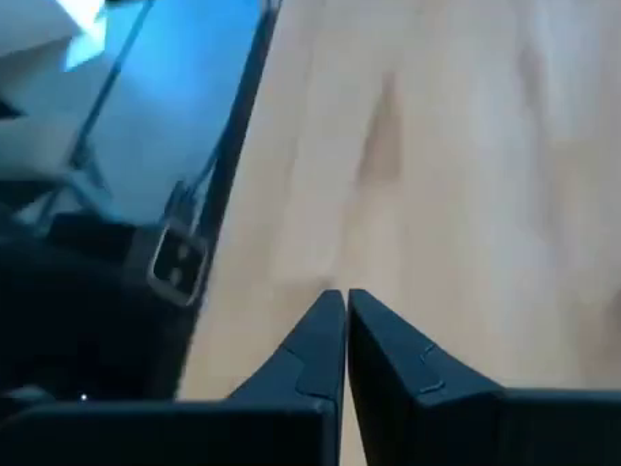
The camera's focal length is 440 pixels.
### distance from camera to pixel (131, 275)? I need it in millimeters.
about 256 millimeters

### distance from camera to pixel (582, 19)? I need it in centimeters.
about 29.1 centimeters

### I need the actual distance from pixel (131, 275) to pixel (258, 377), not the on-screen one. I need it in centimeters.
about 21.5 centimeters

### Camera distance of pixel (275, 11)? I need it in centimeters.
about 43.0 centimeters

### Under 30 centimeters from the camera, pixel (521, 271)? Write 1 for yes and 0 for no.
1

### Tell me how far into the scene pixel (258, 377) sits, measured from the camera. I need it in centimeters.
about 6.5 centimeters

